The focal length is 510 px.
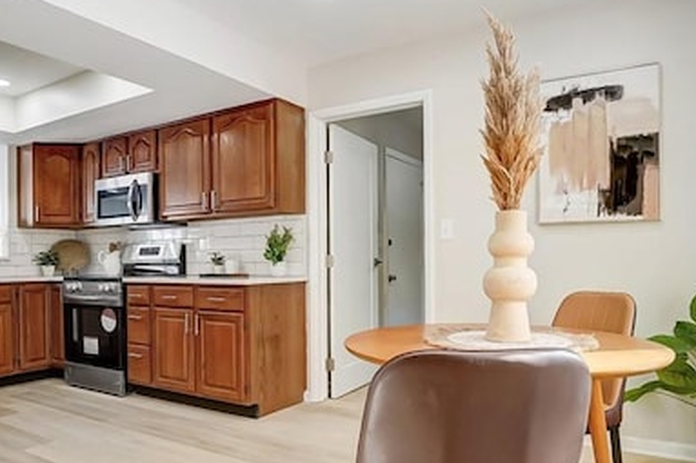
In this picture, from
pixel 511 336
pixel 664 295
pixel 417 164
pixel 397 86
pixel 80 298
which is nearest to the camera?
pixel 511 336

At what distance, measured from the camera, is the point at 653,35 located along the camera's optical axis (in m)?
2.65

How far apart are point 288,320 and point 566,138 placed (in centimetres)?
209

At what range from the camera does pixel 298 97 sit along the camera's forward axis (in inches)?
147

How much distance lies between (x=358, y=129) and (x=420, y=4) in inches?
55.4

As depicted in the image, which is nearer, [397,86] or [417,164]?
[397,86]

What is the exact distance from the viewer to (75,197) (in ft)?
15.8

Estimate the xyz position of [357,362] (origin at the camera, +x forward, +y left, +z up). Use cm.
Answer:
(398, -7, -105)

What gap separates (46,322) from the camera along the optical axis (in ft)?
14.5

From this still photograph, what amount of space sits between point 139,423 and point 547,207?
9.06ft

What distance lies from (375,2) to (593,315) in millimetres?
1944

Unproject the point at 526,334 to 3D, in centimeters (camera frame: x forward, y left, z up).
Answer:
(134, -47, -28)

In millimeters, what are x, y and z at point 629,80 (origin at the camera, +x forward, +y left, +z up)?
(2663, -1422, 751)

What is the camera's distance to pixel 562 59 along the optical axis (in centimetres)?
286

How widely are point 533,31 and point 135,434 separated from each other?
3238mm

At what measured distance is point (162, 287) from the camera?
3.66 meters

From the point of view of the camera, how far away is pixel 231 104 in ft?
12.2

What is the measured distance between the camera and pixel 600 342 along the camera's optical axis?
148 centimetres

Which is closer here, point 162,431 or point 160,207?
point 162,431

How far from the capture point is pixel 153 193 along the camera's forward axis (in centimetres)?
422

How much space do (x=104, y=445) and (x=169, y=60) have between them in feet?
7.06

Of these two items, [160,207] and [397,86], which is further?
[160,207]

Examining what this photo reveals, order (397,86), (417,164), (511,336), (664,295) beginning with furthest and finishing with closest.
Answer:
(417,164) > (397,86) > (664,295) > (511,336)
